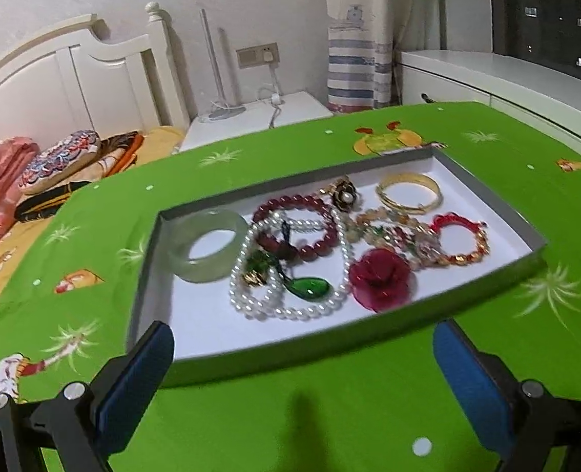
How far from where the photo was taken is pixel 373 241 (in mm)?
244

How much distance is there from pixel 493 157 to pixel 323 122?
0.274 metres

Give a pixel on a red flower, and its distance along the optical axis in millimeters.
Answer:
(380, 279), 192 millimeters

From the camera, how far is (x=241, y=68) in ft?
3.948

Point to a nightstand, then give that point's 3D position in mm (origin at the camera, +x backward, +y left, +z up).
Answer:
(253,124), at (-1033, 129, 383)

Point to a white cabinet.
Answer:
[535,78]

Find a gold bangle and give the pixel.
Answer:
(409,197)

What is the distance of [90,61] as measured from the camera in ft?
3.264

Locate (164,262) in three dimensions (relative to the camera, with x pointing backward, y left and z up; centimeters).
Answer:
(-25.8, 10.9, -2.3)

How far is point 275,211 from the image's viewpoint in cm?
28.3

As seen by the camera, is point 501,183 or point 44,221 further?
point 44,221

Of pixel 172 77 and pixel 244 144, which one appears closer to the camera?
pixel 244 144

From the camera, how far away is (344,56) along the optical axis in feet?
3.115

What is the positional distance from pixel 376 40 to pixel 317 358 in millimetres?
881

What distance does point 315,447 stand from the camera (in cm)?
13.8

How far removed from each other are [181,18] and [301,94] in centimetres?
62.5

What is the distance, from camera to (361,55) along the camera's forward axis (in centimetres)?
91.8

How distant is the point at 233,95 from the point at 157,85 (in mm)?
342

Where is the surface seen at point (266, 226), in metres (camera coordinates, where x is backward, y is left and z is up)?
(-0.267, 0.021, 0.008)

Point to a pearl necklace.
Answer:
(282,312)

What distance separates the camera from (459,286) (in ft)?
0.543

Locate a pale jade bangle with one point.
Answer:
(207,251)

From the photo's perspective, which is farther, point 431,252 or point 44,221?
point 44,221
